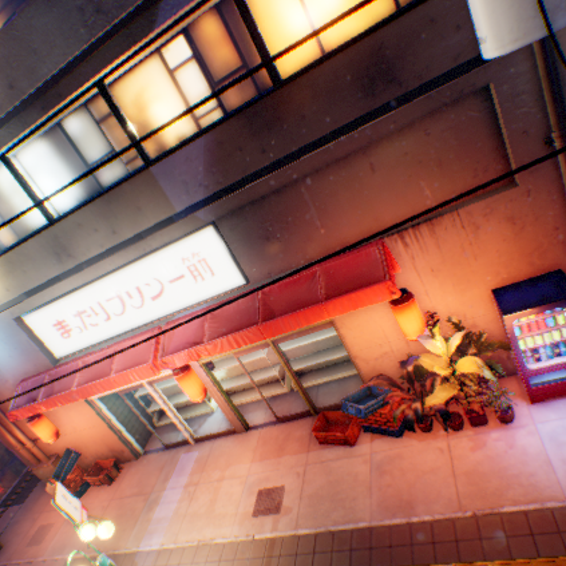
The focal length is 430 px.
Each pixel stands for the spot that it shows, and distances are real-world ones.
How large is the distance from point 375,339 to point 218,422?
18.8ft

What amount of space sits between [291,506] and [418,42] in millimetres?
8342

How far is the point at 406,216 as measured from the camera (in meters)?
7.88

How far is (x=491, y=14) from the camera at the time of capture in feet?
11.4

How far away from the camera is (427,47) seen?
6.42 m

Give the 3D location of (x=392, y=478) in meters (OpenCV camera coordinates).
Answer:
(2.05, 3.69, 7.89)

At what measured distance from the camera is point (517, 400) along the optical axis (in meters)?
8.15

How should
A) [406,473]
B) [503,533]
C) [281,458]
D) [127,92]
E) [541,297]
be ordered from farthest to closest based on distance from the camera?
[281,458] > [127,92] > [406,473] > [541,297] > [503,533]

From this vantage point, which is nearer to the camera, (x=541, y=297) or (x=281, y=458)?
(x=541, y=297)

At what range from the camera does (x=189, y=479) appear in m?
10.5

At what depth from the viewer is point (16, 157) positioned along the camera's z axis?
31.1ft

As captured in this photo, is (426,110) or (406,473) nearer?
(426,110)

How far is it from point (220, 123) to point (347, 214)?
9.06 feet

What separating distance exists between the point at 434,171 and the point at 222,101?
4.04m

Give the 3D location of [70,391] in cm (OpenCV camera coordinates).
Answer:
(-513, 263, 993)

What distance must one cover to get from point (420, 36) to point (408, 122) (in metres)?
1.12

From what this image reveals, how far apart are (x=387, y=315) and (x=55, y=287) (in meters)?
7.45

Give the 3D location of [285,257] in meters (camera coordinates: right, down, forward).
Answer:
(0.04, -0.48, 8.67)

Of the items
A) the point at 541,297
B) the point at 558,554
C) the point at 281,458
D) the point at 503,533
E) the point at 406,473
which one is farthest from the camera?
the point at 281,458

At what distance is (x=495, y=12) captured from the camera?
11.3 feet

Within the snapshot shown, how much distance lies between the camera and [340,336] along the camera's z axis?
922cm

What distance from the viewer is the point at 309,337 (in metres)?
11.0

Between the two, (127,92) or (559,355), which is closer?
(559,355)
